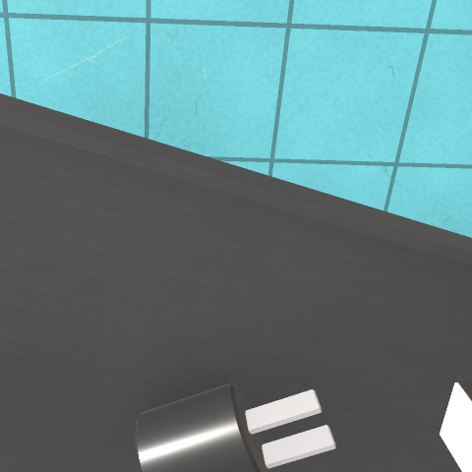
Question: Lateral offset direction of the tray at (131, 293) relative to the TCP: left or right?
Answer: left

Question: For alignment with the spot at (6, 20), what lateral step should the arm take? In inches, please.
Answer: left: 1.6 in

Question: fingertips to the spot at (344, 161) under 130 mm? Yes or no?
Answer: yes

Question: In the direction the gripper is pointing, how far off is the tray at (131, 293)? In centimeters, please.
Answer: 1.7 cm

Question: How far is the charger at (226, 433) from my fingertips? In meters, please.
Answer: 0.006 m

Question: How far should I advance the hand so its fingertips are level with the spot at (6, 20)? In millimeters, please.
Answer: 20 mm

